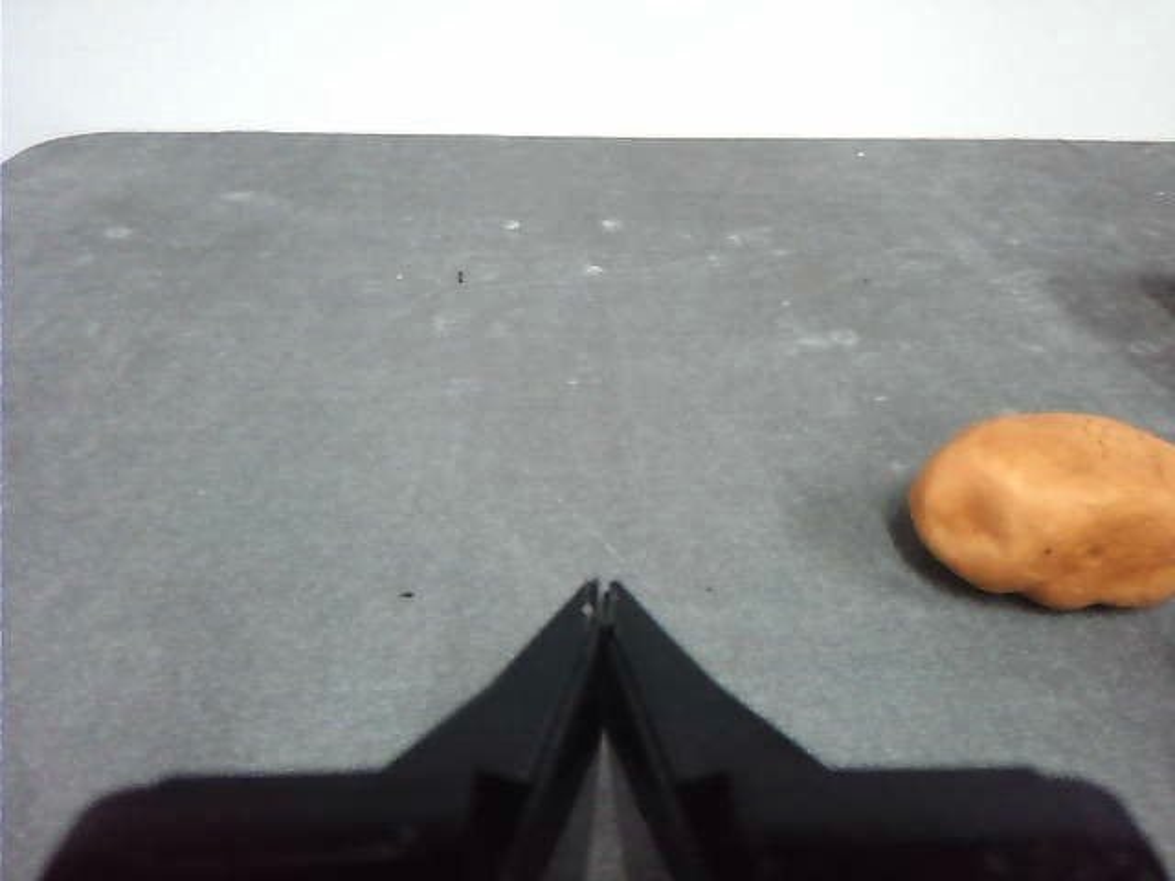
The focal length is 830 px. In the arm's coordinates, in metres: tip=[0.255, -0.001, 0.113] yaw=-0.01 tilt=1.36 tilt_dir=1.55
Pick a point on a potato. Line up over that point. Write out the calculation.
Potato: at (1051, 511)
Where the gripper would land: below the picture
Offset right in the picture: about 0.133 m
Offset up in the picture: about 0.097 m
Picture right, in the arm's axes = (cos(yaw), sin(yaw)) = (cos(-0.01), sin(-0.01)) = (1.000, -0.010)
Picture up, in the arm's axes = (-sin(yaw), cos(yaw)) = (0.010, 1.000)
Move = offset right * picture right + offset up * picture up = 0.133 * (1.000, -0.010) + 0.097 * (0.010, 1.000) = (0.134, 0.096) m
Goal = tip + move = (0.255, -0.001) + (0.134, 0.096) = (0.389, 0.095) m
Distance to move = sqrt(0.134^2 + 0.096^2) = 0.165 m
Lined up to begin with (within 0.02 m)? 0.165 >= 0.02, so no
